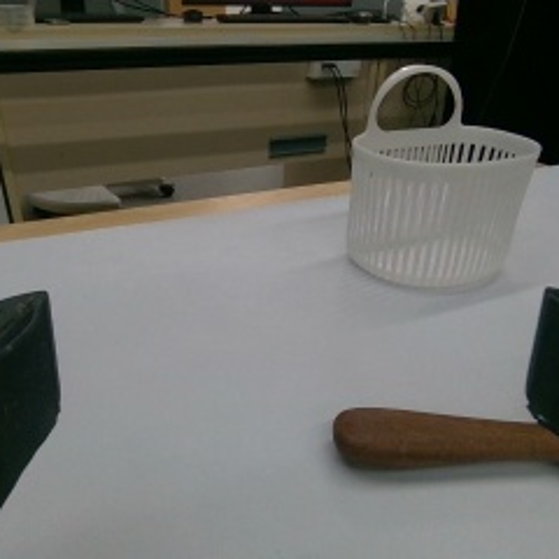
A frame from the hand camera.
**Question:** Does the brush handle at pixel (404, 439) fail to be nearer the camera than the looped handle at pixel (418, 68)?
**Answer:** no

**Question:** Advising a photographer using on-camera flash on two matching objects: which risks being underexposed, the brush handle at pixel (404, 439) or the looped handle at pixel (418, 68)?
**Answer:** the looped handle

